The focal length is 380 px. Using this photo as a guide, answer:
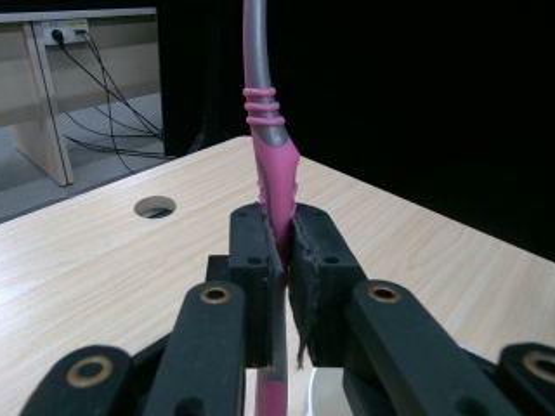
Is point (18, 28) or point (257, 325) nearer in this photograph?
point (257, 325)

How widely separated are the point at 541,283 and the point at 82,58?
1.600m

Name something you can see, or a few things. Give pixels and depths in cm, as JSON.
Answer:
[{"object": "pink handle", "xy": [276, 174], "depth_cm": 9.1}]

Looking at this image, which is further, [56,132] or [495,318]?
[56,132]

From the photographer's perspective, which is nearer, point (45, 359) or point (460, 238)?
point (45, 359)

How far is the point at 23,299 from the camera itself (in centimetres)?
30.5

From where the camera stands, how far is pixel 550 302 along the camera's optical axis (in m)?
0.387

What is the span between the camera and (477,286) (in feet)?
1.294

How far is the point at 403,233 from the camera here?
0.458 m

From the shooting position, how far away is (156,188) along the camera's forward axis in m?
0.480

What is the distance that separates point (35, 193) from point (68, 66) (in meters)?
0.564

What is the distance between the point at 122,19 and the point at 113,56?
148mm

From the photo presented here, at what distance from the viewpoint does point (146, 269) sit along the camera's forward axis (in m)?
0.354

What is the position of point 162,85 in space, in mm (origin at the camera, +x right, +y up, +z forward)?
(-452, 479, 1439)

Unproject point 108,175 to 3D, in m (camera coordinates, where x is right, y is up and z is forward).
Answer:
(-0.790, 0.150, 1.696)

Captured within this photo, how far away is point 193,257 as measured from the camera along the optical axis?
0.377m

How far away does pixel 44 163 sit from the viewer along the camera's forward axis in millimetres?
1670

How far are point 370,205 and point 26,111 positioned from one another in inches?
55.81
